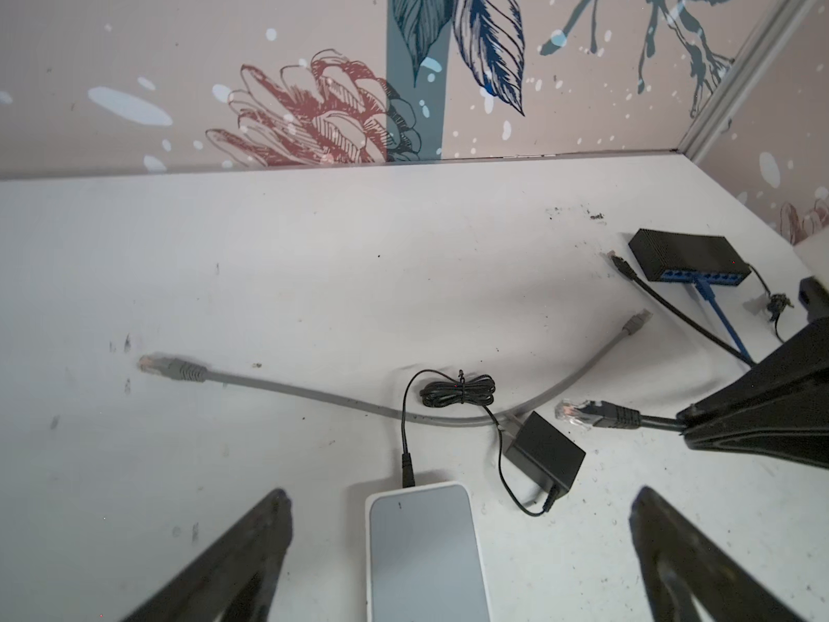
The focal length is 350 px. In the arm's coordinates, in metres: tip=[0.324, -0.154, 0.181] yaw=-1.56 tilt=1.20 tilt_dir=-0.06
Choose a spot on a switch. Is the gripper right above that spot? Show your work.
Switch: pixel (426, 555)
Spot straight below the gripper: (408, 575)
Gap right in the image ≈ 0.009 m
Gap up in the image ≈ 0.010 m
Image right, in the arm's axes = (cos(yaw), sin(yaw)) = (cos(-1.56), sin(-1.56)) = (0.011, -1.000)
Image up, in the arm's axes = (-sin(yaw), cos(yaw)) = (1.000, 0.011)
Move = gap right · image right + gap up · image up = 0.009 · (0.011, -1.000) + 0.010 · (1.000, 0.011) = (0.010, -0.009) m
New position = tip + move = (0.324, -0.154) + (0.010, -0.009) = (0.334, -0.163) m
Length of the move = √(0.010² + (-0.009)²) = 0.013 m
Lined up (within 0.02 m)? 0.013 < 0.02, so yes
